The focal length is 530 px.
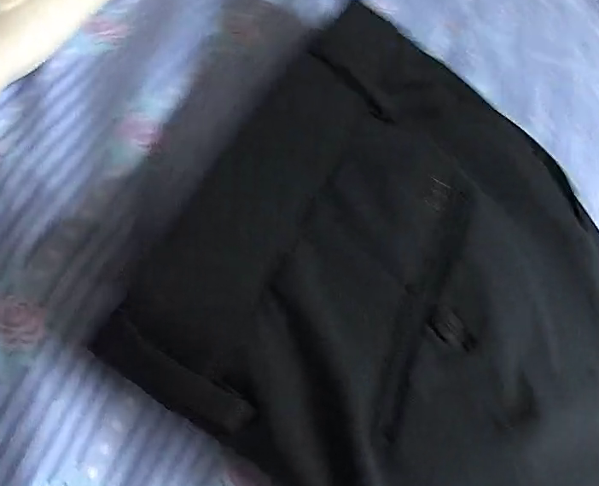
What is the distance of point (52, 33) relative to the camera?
17.5cm

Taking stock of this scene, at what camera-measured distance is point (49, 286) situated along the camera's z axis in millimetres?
165

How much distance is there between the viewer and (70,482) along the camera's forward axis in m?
0.143

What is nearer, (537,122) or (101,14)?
(101,14)

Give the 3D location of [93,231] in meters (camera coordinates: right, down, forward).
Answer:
(-0.074, -0.007, 0.181)

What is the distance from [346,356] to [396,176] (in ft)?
0.331

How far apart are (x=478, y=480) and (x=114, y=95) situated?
23.3 centimetres

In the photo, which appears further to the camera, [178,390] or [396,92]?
[396,92]

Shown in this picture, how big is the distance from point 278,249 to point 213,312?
0.132ft

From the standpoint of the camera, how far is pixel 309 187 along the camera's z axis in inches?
8.77

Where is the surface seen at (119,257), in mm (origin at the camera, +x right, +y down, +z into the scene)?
(-65, 3, 182)

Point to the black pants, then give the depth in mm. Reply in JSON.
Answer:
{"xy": [400, 322], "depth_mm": 224}

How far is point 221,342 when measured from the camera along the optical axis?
0.170m

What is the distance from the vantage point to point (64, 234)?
175 millimetres

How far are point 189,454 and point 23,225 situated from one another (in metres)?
0.102

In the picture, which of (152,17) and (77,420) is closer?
(77,420)

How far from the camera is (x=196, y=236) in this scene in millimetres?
184

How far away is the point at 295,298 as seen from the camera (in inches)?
7.61
